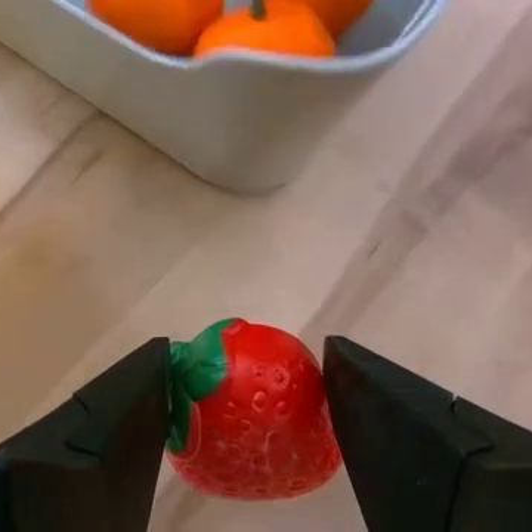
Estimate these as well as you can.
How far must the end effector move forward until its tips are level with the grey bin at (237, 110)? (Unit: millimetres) 19 millimetres.
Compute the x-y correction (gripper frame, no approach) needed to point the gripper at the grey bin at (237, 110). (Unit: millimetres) 3 millimetres left and 52 millimetres up.
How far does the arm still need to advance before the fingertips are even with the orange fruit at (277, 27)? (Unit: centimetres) 4.8 centimetres.
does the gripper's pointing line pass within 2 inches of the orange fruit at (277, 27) No.
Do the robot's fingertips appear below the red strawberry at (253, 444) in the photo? No.
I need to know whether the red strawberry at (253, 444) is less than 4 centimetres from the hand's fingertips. Yes.
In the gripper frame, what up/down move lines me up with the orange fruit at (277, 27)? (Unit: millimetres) 73 millimetres up.
